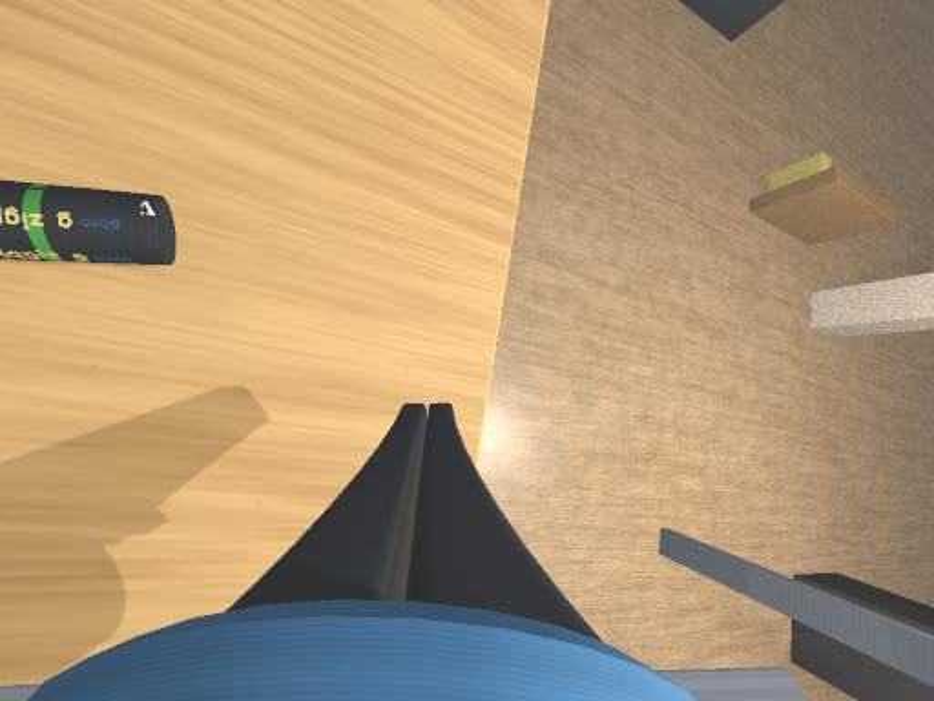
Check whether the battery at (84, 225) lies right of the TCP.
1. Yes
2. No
2
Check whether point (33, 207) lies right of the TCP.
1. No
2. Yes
1
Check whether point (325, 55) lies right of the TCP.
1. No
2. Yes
1
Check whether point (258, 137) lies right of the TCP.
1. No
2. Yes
1
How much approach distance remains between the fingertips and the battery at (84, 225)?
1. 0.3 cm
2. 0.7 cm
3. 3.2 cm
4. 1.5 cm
3
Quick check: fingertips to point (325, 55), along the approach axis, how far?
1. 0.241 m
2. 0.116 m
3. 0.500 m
2
